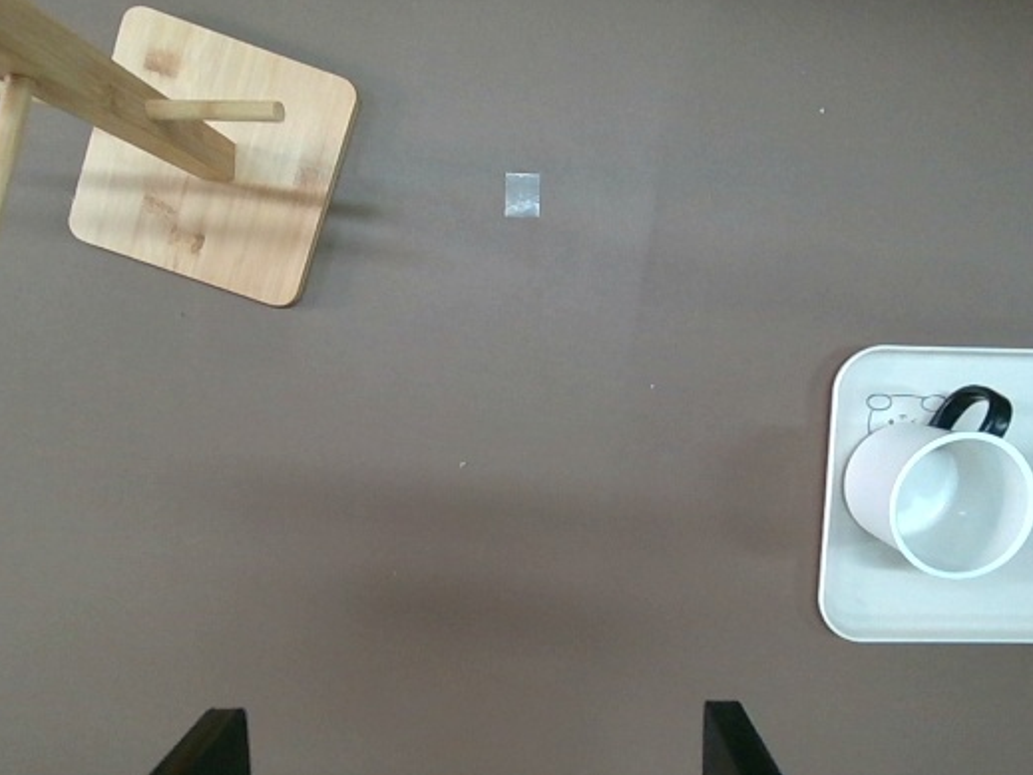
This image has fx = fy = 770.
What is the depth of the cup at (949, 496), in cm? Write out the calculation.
Actual size ≈ 10.8 cm
Edge pixels: (913, 424), (986, 570)
Apparent size = √((986 − 913)² + (570 − 424)²) = 163 px
Depth = focal length × actual size / apparent size = 770 × 10.8 / 163 = 51.0 cm
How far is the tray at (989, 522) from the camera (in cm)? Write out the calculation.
Actual size ≈ 21.8 cm
Edge pixels: (988, 640), (992, 349)
Apparent size = √((992 − 988)² + (640 − 349)²) = 291 px
Depth = focal length × actual size / apparent size = 770 × 21.8 / 291 = 57.7 cm
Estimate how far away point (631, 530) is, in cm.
56.1
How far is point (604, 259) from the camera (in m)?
0.538
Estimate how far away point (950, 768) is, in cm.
58.9
